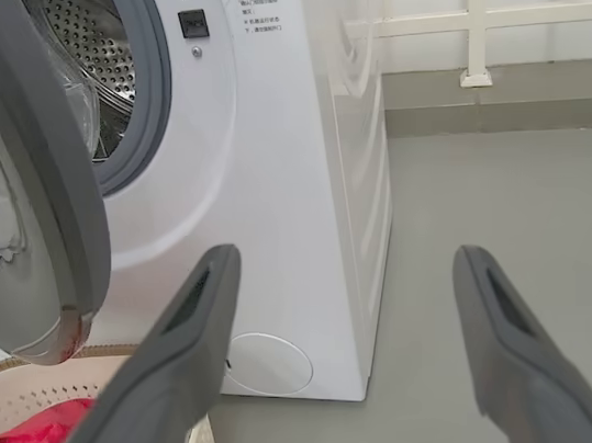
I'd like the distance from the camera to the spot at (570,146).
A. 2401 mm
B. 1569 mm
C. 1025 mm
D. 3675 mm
C.

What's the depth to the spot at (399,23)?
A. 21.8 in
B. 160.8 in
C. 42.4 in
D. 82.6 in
C.

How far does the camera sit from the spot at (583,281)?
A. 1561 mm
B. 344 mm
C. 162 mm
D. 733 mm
D.

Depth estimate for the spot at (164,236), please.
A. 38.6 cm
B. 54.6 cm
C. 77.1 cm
B.

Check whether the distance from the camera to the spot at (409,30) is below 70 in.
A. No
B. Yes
B.

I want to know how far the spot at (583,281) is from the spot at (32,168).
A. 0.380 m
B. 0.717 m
B.

